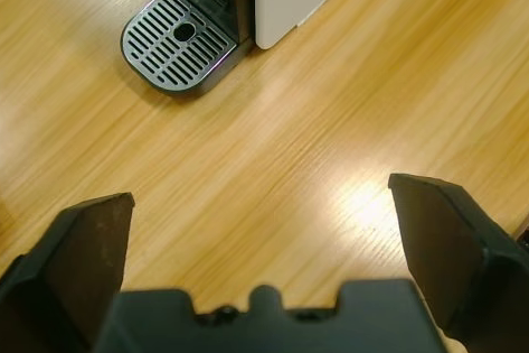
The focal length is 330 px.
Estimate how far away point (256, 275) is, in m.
0.281
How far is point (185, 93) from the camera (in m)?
0.280
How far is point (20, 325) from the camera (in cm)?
7.2
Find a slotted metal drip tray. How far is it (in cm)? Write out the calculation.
Position in the image: (172, 44)
Edge pixels: (142, 75), (203, 14)
Size in the image = sqrt((203 - 142)^2 + (75 - 14)^2) = 86 px
Physical size ≈ 7.5 cm
Distance from the camera = focal length * physical size / size in the image = 330 * 7.5 / 86 = 28.8 cm
